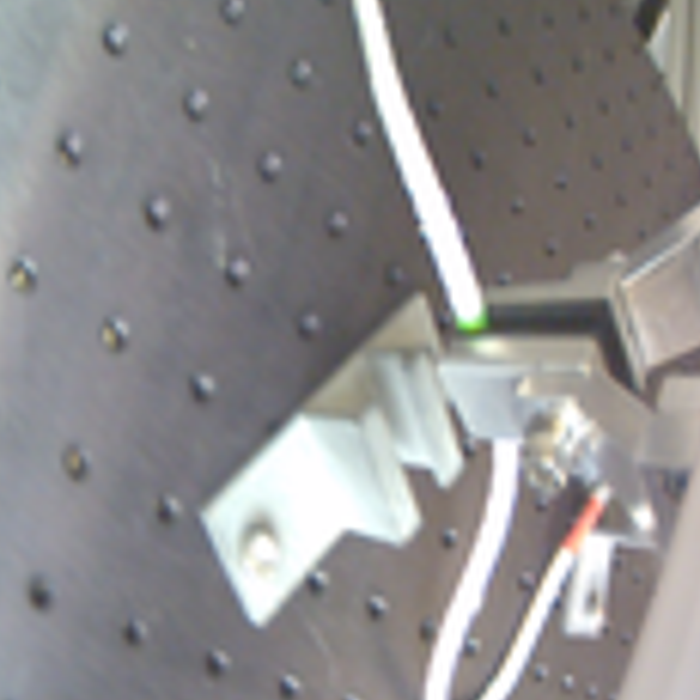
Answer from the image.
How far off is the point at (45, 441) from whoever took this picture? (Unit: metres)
0.134 metres.

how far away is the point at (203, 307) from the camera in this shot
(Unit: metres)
0.160 metres.

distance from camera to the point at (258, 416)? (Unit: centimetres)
16.9 centimetres.

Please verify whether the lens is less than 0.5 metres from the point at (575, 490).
Yes.

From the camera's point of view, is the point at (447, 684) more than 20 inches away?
No.

